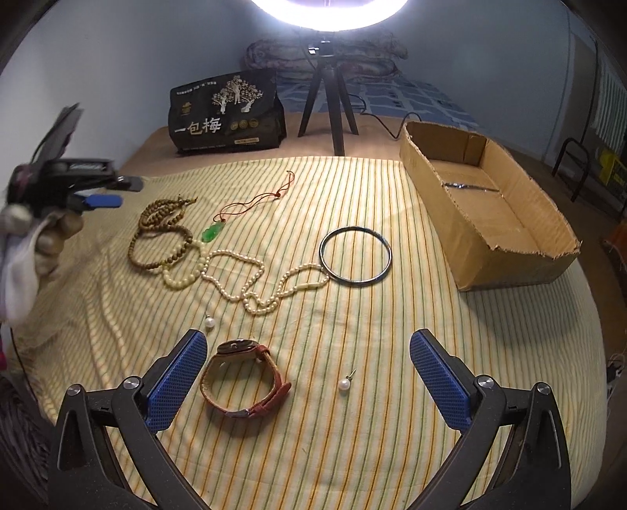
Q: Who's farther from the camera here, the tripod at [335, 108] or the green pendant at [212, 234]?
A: The tripod
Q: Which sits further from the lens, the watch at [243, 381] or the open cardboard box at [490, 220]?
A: The open cardboard box
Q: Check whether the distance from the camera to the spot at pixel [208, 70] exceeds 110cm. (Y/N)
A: N
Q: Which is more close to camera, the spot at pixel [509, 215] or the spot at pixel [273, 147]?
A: The spot at pixel [509, 215]
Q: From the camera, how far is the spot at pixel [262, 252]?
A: 23.7cm
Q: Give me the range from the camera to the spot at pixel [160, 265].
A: 23.8cm
